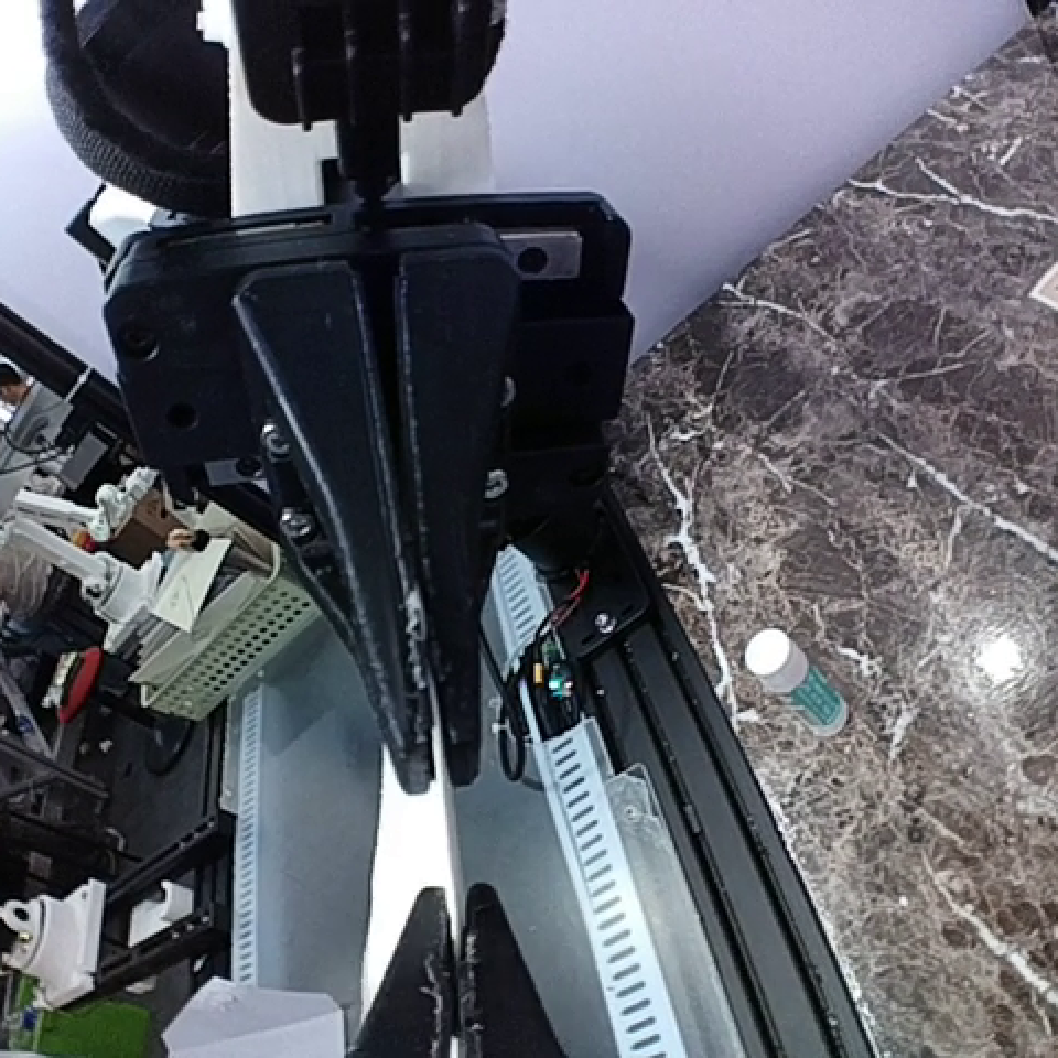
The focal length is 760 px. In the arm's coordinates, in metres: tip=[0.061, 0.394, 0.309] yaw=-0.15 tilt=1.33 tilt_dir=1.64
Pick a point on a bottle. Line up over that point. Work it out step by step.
Bottle: pixel (774, 660)
Going straight down, the gripper lands at: (903, 1011)
Offset right in the image ~ 0.002 m
Offset up in the image ~ 0.155 m
Image right, in the arm's axes = (cos(yaw), sin(yaw)) = (cos(-0.15), sin(-0.15)) = (0.989, -0.149)
Image up, in the arm's axes = (-sin(yaw), cos(yaw)) = (0.149, 0.989)
Move = offset right * image right + offset up * image up = 0.002 * (0.989, -0.149) + 0.155 * (0.149, 0.989) = (0.025, 0.153) m
Target = tip + move = (0.061, 0.394) + (0.025, 0.153) = (0.086, 0.547) m
Length of the move = sqrt(0.025**2 + 0.153**2) = 0.155 m
Lined up before the move (within 0.02 m)? 0.155 >= 0.02, so no
